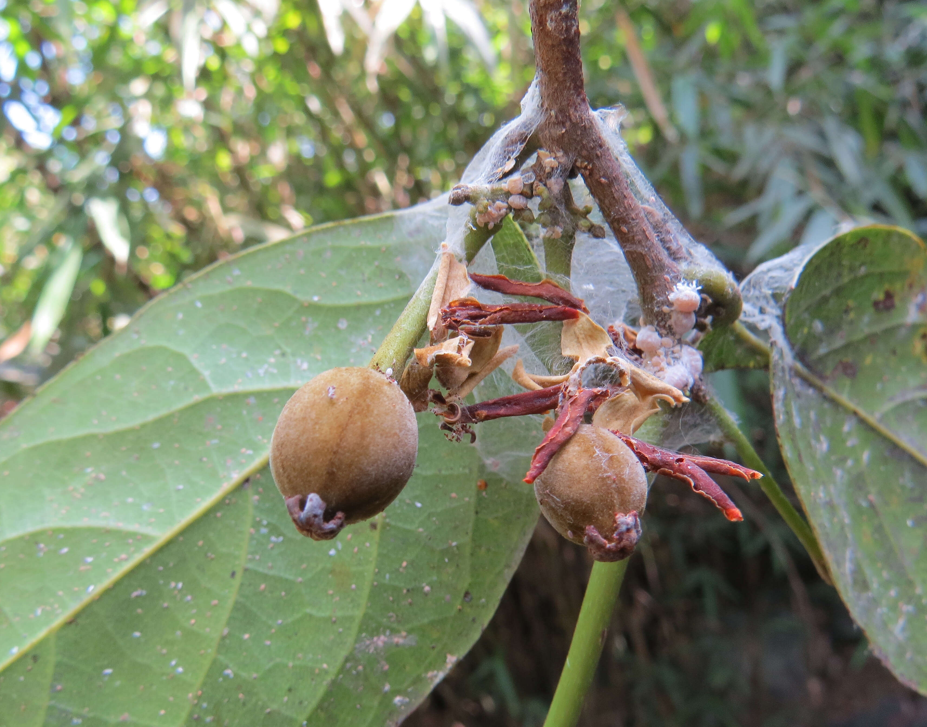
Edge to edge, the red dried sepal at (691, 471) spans 0.1 inches.
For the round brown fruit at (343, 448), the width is 0.6 inches.
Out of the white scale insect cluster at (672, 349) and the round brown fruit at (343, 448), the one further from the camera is the white scale insect cluster.
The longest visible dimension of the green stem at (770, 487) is 1.1 inches.
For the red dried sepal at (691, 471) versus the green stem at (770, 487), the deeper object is the green stem.
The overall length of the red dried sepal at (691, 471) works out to 0.6 inches.
